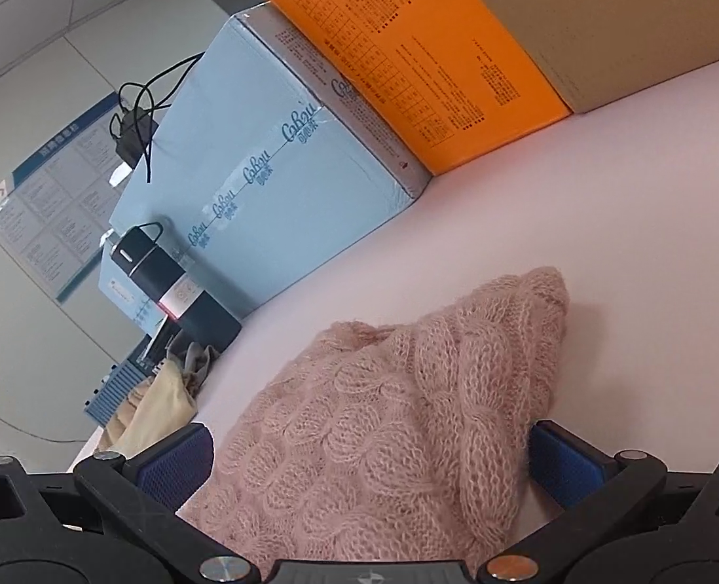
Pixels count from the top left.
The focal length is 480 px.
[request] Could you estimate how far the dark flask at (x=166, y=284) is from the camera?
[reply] About 66.7cm.
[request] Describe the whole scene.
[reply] A gripper with two fingers is positioned around a knitted fabric item lying on a pale tabletop. Behind it are several boxes, a dark bottle and some bunched-up cloth. A board with papers or printed panels is on the wall in the background, and the whole view is tilted.
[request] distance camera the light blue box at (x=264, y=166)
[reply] About 54.6cm.
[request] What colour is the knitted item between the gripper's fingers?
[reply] It is a dusty pink.
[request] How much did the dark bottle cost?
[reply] Can't tell from the photo.
